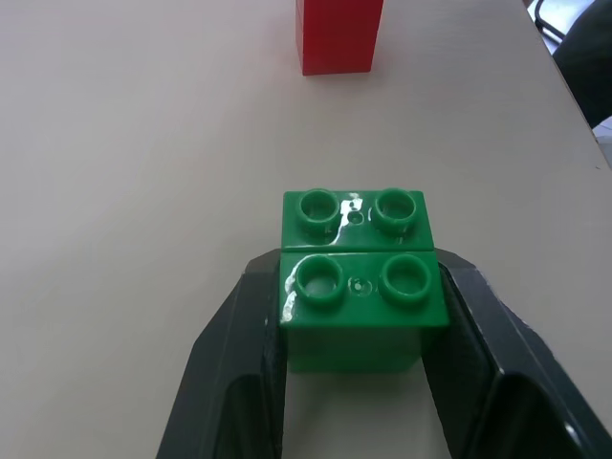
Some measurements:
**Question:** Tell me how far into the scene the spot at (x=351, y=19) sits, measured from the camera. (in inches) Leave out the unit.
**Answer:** 5.7

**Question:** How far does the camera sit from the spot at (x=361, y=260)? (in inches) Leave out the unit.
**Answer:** 3.0

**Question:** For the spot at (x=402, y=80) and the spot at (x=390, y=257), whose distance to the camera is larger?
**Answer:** spot at (x=402, y=80)

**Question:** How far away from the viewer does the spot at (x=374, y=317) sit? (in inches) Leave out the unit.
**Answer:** 2.8

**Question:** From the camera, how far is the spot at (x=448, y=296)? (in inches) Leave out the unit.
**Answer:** 2.9

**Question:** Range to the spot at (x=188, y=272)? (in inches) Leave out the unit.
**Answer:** 4.4

